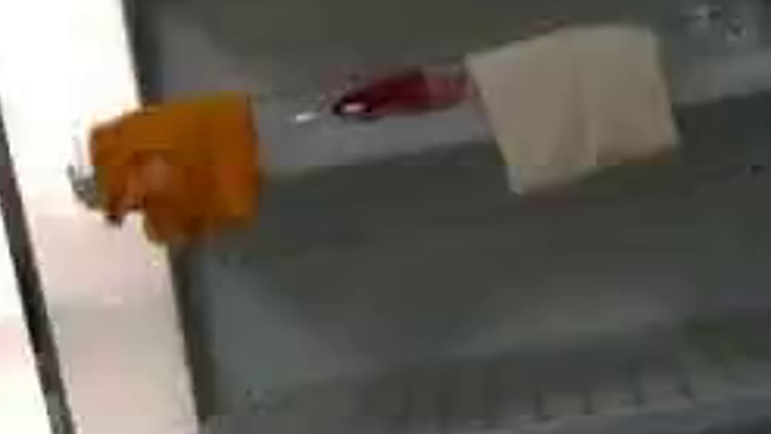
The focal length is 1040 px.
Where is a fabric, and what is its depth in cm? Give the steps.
Location: (572, 85)
Endpoints: (492, 126), (663, 78)
Size in pixels = sqrt((663 - 492)^2 + (126 - 78)^2) = 178 px
Actual size ≈ 19.2 cm
Depth = focal length * actual size / size in pixels = 1040 * 19.2 / 178 = 112.2 cm
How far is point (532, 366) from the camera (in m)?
1.427
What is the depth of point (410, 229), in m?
1.515
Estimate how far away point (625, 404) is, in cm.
119.4
